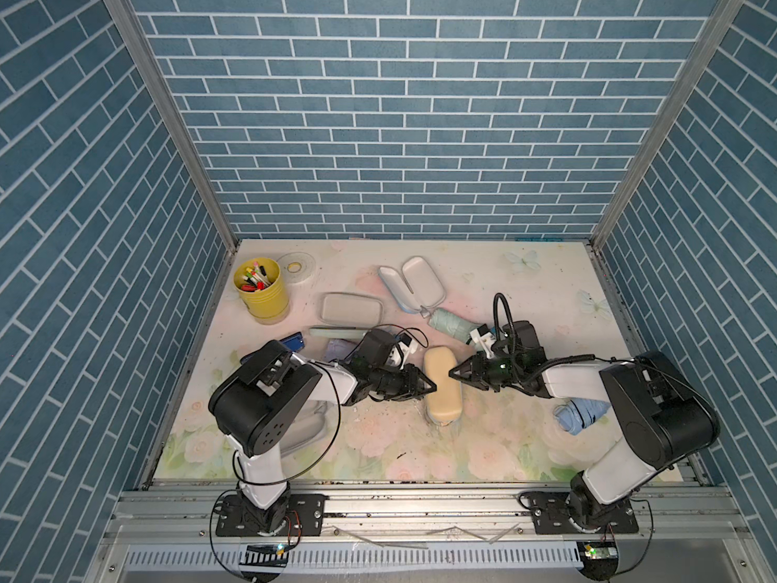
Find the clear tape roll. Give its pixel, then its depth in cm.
(296, 268), 116.5 cm
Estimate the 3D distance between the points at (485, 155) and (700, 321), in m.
0.64
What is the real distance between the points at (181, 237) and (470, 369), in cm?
80.0
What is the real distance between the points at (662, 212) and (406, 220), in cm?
69.0
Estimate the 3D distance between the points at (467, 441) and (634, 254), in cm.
71.9
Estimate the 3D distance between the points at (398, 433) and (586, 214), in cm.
87.0
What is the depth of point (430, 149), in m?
1.02
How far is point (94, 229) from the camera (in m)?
0.71
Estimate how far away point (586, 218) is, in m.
1.21
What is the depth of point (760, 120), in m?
0.71
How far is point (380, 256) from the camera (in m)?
1.20
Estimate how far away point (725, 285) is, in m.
0.79
